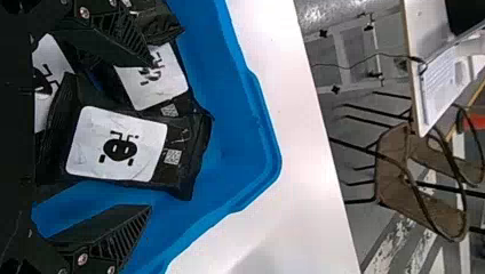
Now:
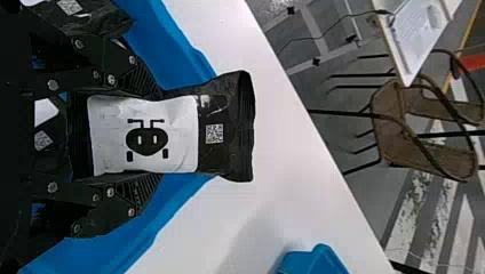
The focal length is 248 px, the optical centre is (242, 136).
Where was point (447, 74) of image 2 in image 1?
[452, 127]
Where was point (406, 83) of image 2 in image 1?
[422, 133]
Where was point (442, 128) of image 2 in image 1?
[434, 179]
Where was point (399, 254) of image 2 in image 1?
out of view
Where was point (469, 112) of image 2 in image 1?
[468, 172]
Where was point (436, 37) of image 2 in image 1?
[458, 92]
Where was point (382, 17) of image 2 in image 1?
[415, 64]
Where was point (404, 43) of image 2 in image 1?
[428, 94]
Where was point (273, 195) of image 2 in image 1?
[280, 228]
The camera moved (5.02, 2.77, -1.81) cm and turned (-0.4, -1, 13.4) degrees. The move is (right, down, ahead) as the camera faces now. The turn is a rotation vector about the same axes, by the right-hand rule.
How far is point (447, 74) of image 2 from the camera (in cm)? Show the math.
In image 1: (452, 127)
Lens distortion: small
Corrected for the turn = (452, 127) rotated by (0.4, 1, -13.4) degrees = (452, 75)
Shift in x = 452 - 447 = 5 px, too small to triangulate
Estimated depth ~ 371.8 cm
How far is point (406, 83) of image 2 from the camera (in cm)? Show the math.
In image 1: (422, 133)
Lens distortion: small
Corrected for the turn = (422, 133) rotated by (0.4, 1, -13.4) degrees = (423, 89)
Shift in x = 423 - 406 = 17 px
Pixels from centre = 423 - 242 = 181 px
Depth = (focal length * move right - pixels from centre * move ahead) / shift = (248 * 5.02 - 181 * (-1.81)) / 17 = (1244.96 - (-327.61)) / 17 = 1572.57 / 17 = 92.5 cm
